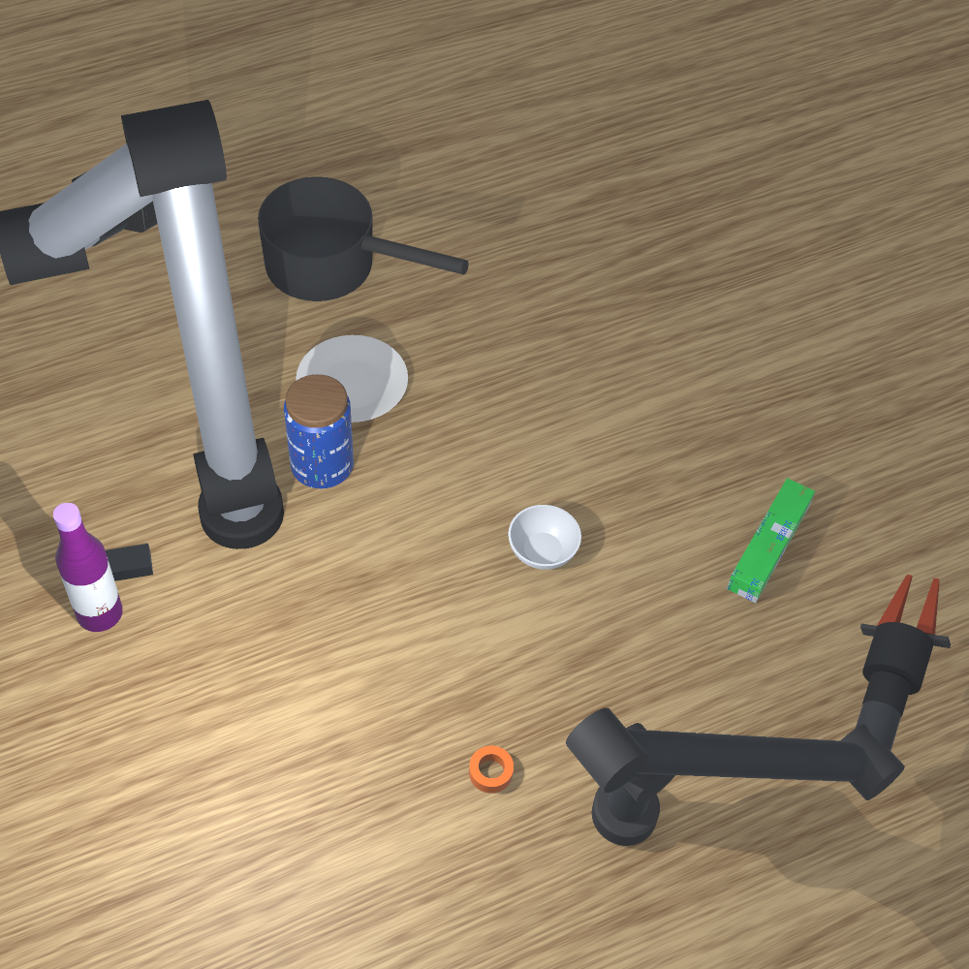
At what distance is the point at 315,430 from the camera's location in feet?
6.55

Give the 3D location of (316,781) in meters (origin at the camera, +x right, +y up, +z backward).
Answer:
(-0.205, -0.362, -1.863)

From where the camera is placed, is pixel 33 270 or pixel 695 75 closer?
pixel 33 270

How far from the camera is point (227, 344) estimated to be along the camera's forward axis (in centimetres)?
180.6

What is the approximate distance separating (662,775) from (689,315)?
2.810 ft

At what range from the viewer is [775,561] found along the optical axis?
6.646 feet

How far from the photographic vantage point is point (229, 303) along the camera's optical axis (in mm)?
1777

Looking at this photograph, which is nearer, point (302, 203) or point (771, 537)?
point (771, 537)

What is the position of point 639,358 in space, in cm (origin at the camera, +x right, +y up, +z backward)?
(22.9, 18.8, -226.5)

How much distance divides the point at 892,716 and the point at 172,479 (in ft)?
3.29

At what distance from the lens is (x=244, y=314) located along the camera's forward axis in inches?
89.97

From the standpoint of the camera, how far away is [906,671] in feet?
5.99

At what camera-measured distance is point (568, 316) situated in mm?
2307

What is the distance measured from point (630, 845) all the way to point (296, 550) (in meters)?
0.59

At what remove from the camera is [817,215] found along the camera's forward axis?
2.45 meters

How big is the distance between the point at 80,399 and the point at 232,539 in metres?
0.35

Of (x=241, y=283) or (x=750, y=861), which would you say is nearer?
(x=750, y=861)
